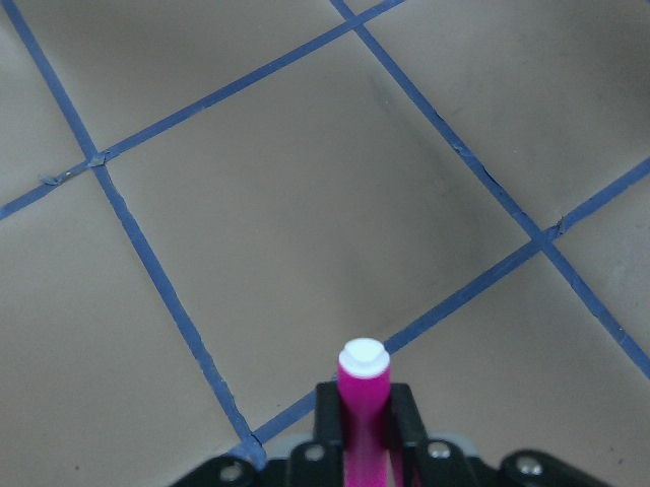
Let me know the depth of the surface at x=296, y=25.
Roughly 16.0 in from the viewpoint.
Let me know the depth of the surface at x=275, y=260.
Roughly 13.4 in from the viewpoint.
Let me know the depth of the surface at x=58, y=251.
Roughly 13.5 in from the viewpoint.
